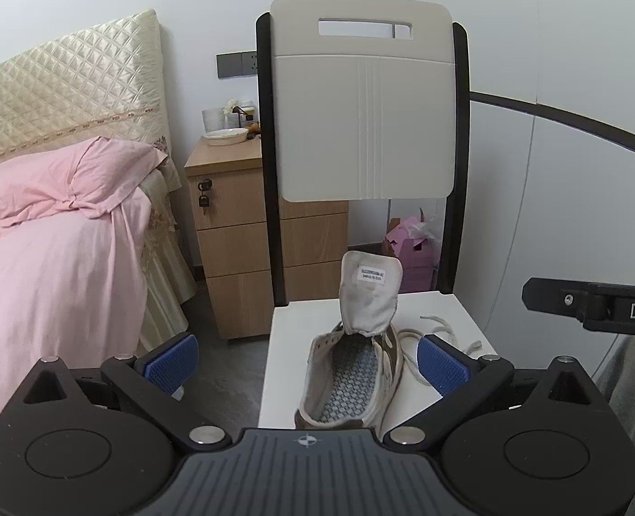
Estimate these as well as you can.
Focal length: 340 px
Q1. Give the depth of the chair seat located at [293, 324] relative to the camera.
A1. 0.562 meters

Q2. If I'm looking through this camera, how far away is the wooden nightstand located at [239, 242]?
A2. 0.876 meters

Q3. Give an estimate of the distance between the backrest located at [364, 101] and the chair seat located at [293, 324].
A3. 0.378 meters

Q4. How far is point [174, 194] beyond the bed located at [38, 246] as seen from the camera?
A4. 0.683 meters

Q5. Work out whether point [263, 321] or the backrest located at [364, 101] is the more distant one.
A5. point [263, 321]

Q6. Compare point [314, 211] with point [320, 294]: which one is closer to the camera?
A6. point [314, 211]

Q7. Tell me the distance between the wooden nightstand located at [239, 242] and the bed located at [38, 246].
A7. 0.513 meters

